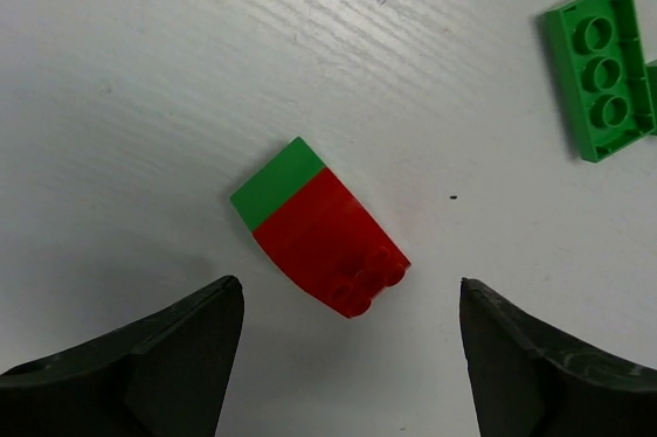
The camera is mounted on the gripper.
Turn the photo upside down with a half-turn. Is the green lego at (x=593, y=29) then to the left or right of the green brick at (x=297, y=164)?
left
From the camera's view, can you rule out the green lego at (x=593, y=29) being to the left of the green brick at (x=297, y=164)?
yes
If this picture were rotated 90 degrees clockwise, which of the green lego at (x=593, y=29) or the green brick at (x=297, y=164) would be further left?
the green brick
